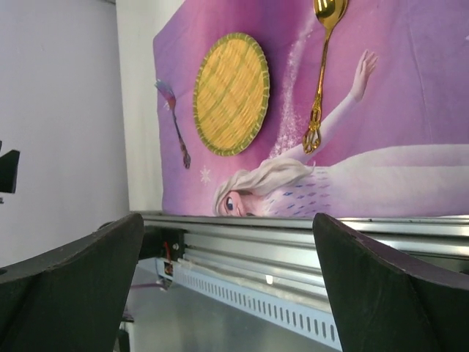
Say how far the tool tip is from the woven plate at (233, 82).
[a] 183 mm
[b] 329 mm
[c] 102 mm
b
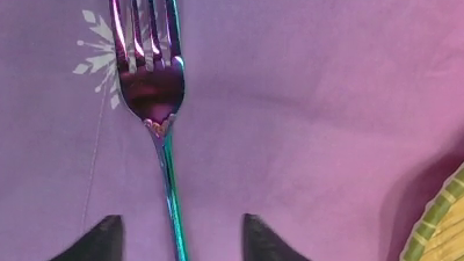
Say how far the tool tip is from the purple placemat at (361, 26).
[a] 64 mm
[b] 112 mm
b
